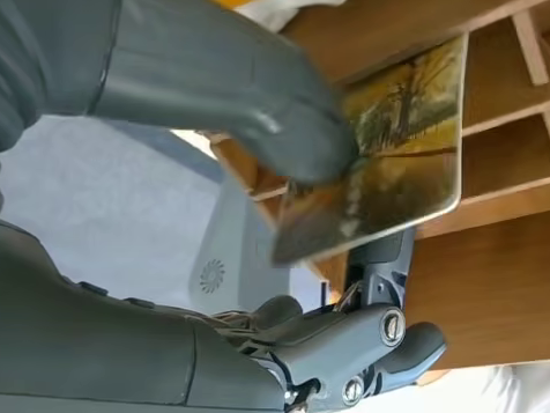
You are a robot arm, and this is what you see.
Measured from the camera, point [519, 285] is 19.7 cm away.
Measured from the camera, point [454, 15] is 11.7 cm away.
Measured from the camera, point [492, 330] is 19.7 cm away.
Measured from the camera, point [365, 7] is 13.7 cm away.
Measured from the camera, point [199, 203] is 216.1 cm away.
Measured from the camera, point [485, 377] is 63.3 cm away.
